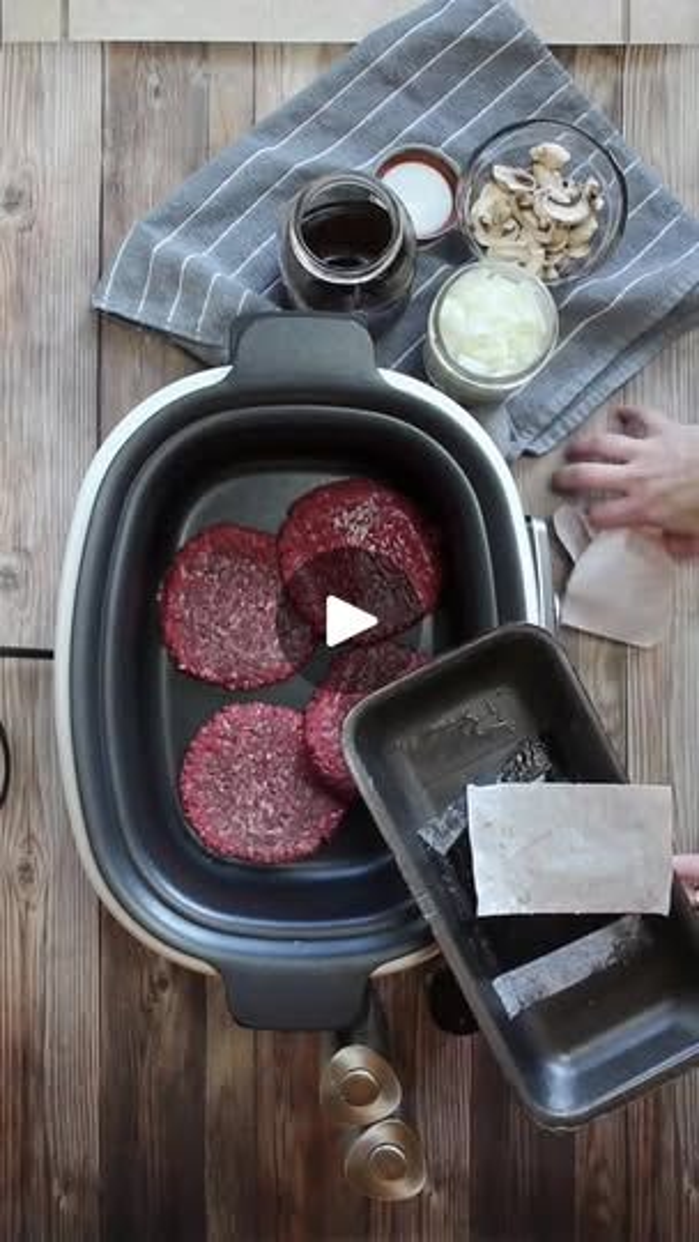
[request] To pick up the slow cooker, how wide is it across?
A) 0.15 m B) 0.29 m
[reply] B)
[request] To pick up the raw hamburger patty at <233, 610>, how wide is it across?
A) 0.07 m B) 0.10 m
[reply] B)
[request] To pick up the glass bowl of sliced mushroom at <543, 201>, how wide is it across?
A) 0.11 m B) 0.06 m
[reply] A)
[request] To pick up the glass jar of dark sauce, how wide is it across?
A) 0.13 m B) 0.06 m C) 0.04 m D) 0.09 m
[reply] D)
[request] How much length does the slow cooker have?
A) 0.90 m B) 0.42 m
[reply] B)
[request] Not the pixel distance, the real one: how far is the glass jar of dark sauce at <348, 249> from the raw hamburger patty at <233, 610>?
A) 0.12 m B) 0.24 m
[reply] B)
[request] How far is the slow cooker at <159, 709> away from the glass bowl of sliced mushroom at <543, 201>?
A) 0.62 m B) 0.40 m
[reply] B)
